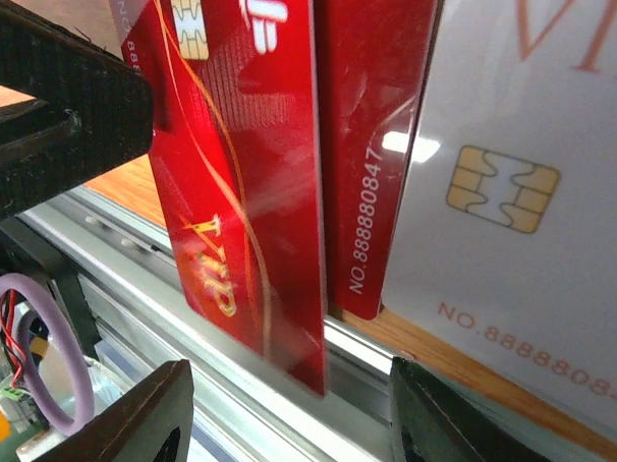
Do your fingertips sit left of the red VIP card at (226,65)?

no

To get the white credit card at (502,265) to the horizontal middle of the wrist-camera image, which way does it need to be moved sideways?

left

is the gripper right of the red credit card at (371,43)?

no

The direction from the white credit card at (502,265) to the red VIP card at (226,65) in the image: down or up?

up

